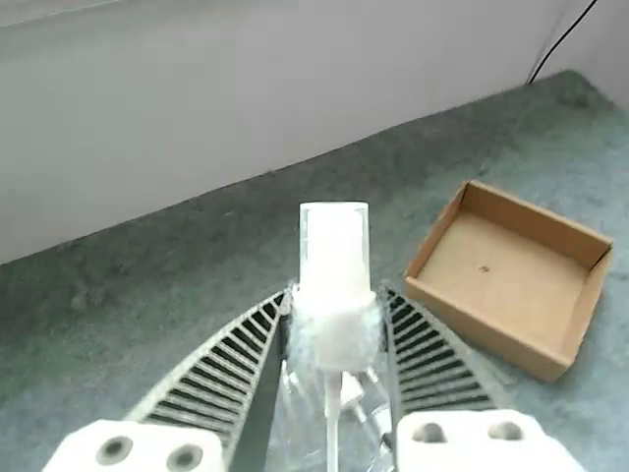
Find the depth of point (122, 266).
0.475 metres from the camera.
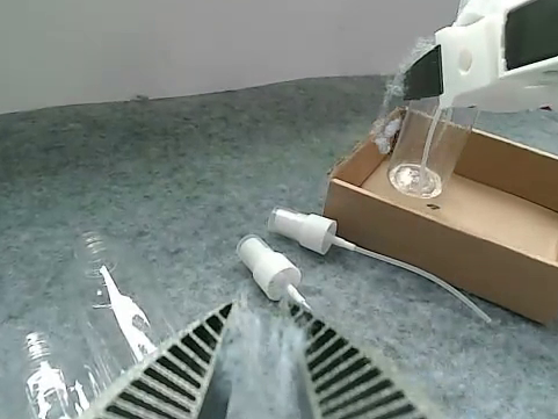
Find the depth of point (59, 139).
0.407 metres from the camera.
